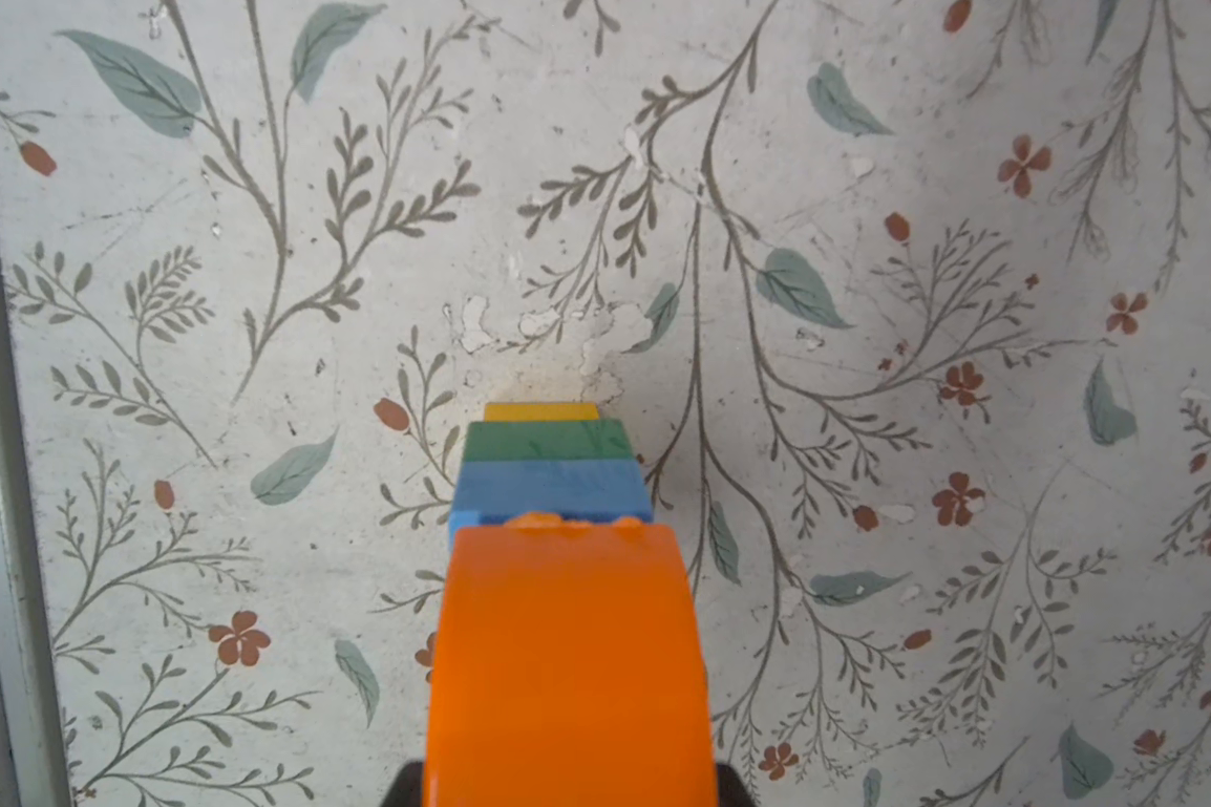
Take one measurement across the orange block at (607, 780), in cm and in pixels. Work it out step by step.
True size ≈ 3.2 cm
Endpoints: (424, 780), (714, 780)
Size in pixels = 714 − 424 = 290 px
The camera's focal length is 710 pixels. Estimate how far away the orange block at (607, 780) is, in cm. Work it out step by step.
Depth = focal length × true size ÷ size in pixels = 710 × 3.2 ÷ 290 = 7.8 cm
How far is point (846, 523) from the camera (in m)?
0.22
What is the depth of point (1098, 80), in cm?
18.6
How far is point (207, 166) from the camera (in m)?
0.18
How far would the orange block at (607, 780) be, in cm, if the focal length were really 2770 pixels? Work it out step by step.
Depth = focal length × true size ÷ size in pixels = 2770 × 3.2 ÷ 290 = 30.6 cm
